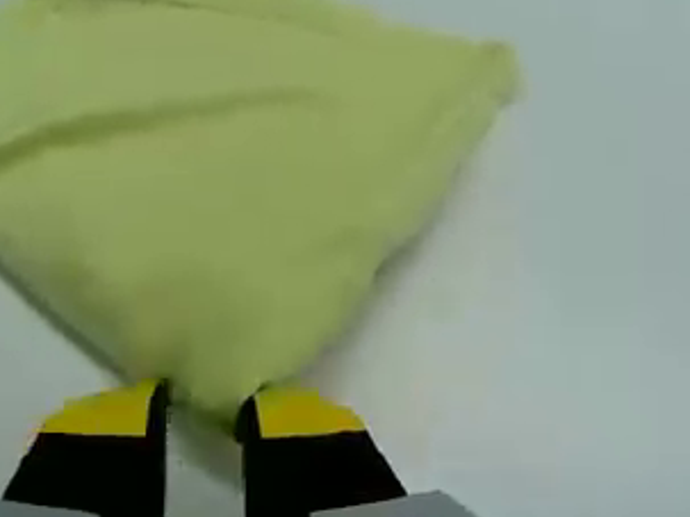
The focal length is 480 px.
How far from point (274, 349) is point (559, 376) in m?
0.088

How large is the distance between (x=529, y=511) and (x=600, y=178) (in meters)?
0.127

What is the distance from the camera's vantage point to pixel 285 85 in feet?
0.626

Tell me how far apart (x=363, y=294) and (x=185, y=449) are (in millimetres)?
71

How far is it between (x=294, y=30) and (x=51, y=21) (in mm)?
184

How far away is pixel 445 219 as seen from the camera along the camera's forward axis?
172 millimetres

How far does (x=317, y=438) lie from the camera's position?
91mm

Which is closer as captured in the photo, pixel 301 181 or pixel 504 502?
pixel 504 502

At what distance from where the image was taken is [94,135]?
180mm

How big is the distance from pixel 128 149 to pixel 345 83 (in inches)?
3.70

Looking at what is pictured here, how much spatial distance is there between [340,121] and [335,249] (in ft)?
0.182

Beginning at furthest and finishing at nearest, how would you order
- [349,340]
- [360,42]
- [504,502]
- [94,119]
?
[360,42] → [94,119] → [349,340] → [504,502]

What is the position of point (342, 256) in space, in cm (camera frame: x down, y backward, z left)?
(-0.1, -15.0, 0.1)

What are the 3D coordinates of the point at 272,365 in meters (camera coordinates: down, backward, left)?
(0.029, -0.126, 0.018)

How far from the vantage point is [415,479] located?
125 millimetres

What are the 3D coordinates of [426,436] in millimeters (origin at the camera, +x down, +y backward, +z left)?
(51, -132, -26)

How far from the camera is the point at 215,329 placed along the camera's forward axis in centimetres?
12.8

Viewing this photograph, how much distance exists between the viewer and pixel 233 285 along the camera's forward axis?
0.136 meters

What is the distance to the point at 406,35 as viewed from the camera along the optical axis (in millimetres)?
220

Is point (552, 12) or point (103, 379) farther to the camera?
point (552, 12)

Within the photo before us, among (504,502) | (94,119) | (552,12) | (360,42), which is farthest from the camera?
(552,12)

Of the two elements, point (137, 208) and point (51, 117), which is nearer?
point (137, 208)

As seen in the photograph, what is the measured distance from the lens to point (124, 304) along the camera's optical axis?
0.448 feet
